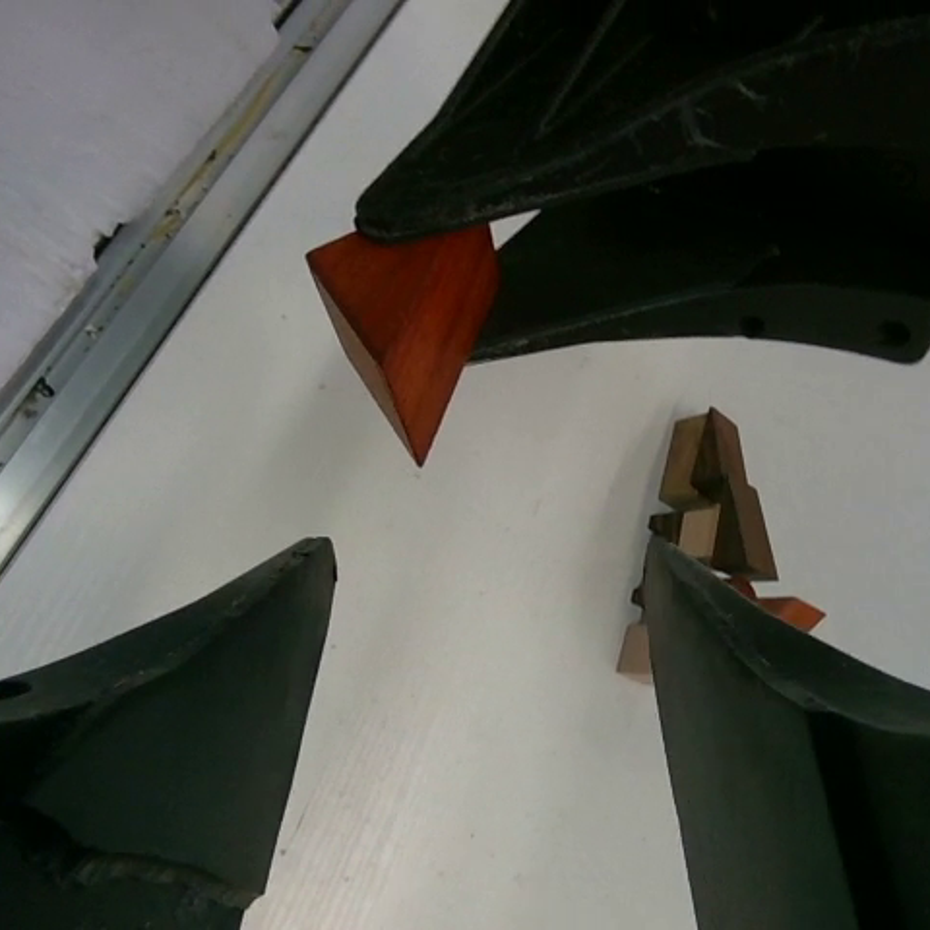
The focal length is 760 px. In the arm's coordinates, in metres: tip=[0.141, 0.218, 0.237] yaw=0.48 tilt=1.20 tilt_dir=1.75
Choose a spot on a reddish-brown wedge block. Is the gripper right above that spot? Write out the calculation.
Reddish-brown wedge block: at (405, 320)
Going straight down, the gripper lands at: (185, 596)
Error right in the image ≈ -0.022 m (measured parallel to the ground, though from here the point appears right of the landing spot)
Error up in the image ≈ 0.044 m
Image right, in the arm's axes = (cos(yaw), sin(yaw)) = (cos(0.48), sin(0.48)) = (0.887, 0.462)
Image up, in the arm's axes = (-sin(yaw), cos(yaw)) = (-0.462, 0.887)
Move = error right * image right + error up * image up = -0.022 * (0.887, 0.462) + 0.044 * (-0.462, 0.887) = (-0.040, 0.029) m
Goal = tip + move = (0.141, 0.218) + (-0.040, 0.029) = (0.101, 0.247) m
Distance to move = sqrt((-0.040)^2 + 0.029^2) = 0.049 m
Lined up (within 0.02 m)? 0.049 >= 0.02, so no
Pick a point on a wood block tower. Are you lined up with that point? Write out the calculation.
Wood block tower: at (712, 508)
Going straight down, the gripper lands at: (185, 596)
Error right in the image ≈ 0.280 m
Error up in the image ≈ 0.062 m
Image right, in the arm's axes = (cos(yaw), sin(yaw)) = (cos(0.48), sin(0.48)) = (0.887, 0.462)
Image up, in the arm's axes = (-sin(yaw), cos(yaw)) = (-0.462, 0.887)
Move = error right * image right + error up * image up = 0.280 * (0.887, 0.462) + 0.062 * (-0.462, 0.887) = (0.220, 0.184) m
Goal = tip + move = (0.141, 0.218) + (0.220, 0.184) = (0.361, 0.402) m
Distance to move = sqrt(0.220^2 + 0.184^2) = 0.287 m
Lined up (within 0.02 m)? 0.287 >= 0.02, so no
